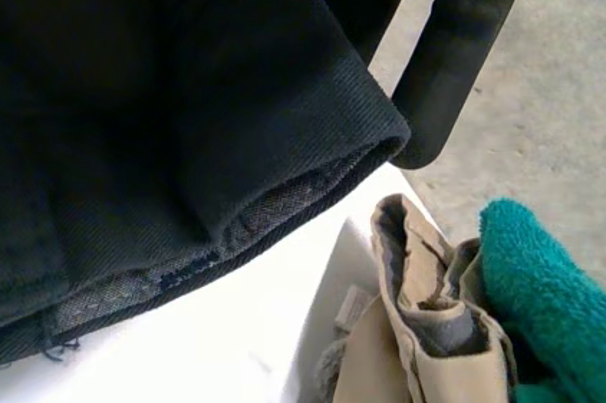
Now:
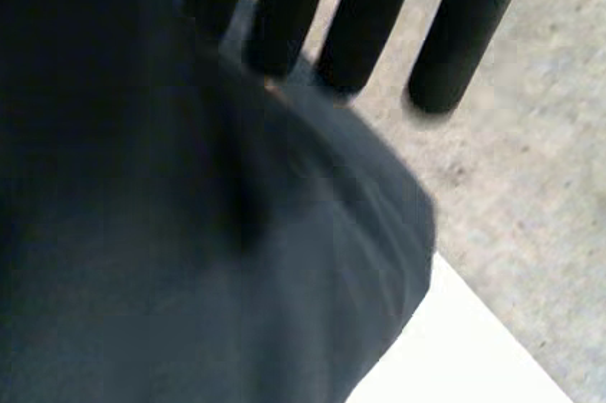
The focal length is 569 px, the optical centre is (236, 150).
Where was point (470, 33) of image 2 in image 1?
moved
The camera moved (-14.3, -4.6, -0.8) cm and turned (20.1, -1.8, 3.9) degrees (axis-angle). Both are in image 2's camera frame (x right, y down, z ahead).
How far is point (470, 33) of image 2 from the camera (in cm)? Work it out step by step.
In image 1: it moved, so can't triangulate
Depth ≈ 12.5 cm
